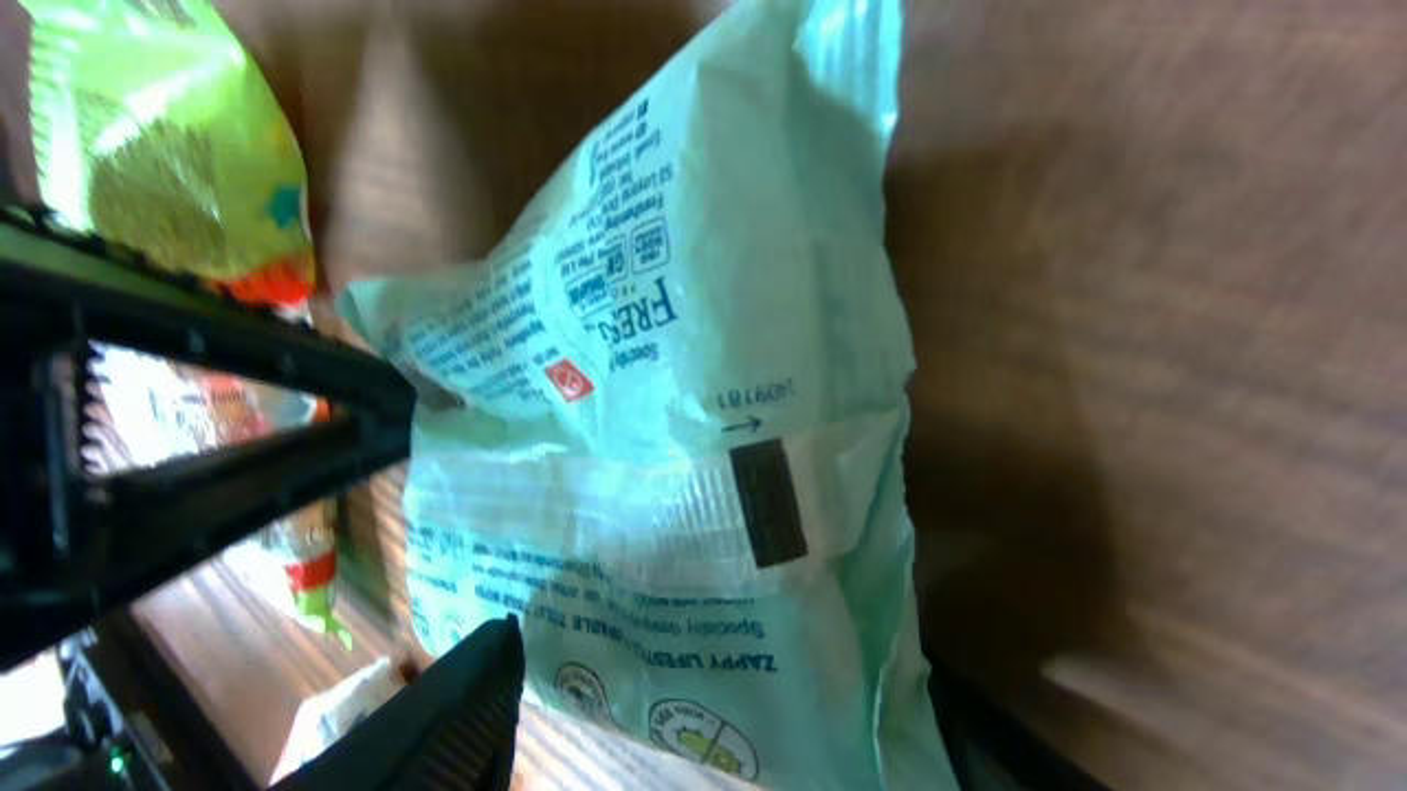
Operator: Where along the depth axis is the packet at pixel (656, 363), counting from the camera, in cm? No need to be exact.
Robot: It's roughly 8 cm from the lens.
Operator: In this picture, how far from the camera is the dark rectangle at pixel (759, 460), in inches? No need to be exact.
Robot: Its depth is about 3 in.
